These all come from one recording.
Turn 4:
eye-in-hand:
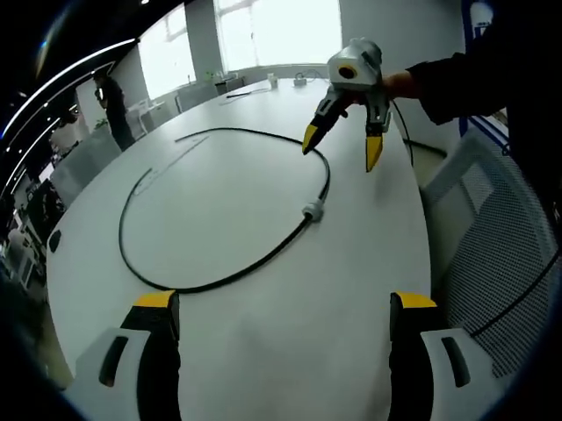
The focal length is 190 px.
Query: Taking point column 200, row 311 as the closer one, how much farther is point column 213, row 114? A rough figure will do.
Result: About 57 cm.
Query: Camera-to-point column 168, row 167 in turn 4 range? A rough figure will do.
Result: Looks like 42 cm.
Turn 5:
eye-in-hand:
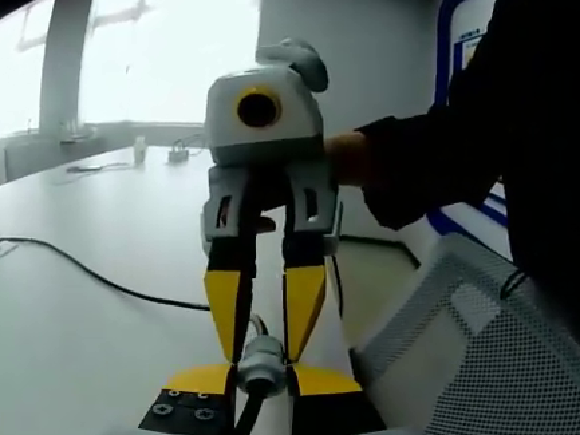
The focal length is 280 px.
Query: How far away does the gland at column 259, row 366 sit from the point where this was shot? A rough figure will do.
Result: Roughly 11 cm.
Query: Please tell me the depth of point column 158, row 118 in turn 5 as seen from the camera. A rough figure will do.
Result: 222 cm.
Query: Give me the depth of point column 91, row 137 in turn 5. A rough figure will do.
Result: Somewhere near 202 cm.
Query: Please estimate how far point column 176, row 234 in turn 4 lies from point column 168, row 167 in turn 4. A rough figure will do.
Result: About 27 cm.
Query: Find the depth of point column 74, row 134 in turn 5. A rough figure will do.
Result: Close to 199 cm.
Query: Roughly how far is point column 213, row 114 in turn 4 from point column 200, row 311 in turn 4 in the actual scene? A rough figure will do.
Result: I'd say 84 cm.
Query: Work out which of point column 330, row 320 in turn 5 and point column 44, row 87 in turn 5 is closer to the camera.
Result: The closer one is point column 330, row 320 in turn 5.
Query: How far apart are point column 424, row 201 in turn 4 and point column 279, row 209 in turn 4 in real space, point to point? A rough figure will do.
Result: Approximately 27 cm.
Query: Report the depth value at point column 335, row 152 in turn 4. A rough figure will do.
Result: 38 cm, roughly.
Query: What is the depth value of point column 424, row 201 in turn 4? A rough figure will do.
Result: Maybe 27 cm.
